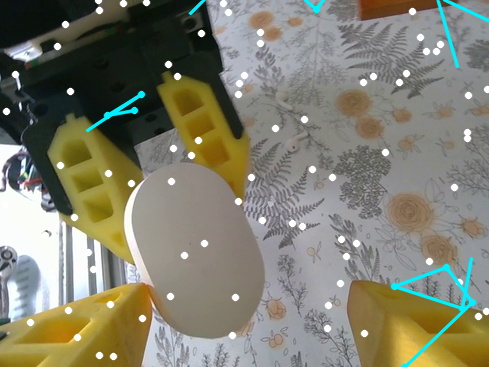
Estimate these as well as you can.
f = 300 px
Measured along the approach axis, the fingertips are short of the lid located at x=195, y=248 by 0.9 centimeters.
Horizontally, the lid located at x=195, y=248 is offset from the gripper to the left.
